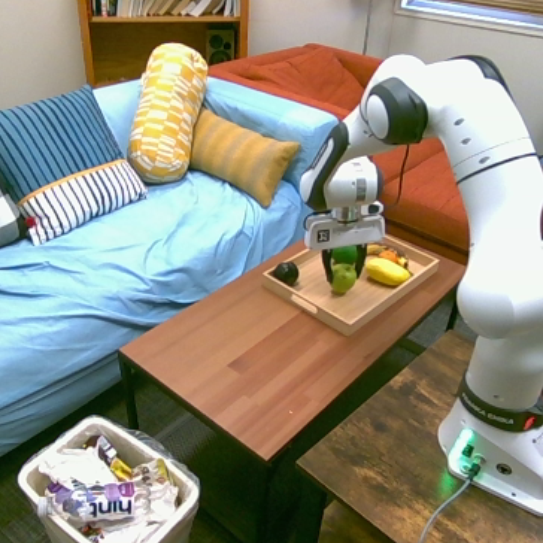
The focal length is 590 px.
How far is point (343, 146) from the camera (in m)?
1.126
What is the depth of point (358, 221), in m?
1.432
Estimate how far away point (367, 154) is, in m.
1.129
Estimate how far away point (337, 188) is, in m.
1.260
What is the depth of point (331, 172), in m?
1.188
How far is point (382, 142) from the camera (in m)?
1.088
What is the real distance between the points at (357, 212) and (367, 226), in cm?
6.8
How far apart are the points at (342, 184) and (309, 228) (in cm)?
18.6
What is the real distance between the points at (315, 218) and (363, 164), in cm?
18.8
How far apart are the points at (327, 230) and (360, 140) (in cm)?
34.8
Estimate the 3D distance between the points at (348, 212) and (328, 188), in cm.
16.3
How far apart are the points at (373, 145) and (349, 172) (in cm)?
17.0
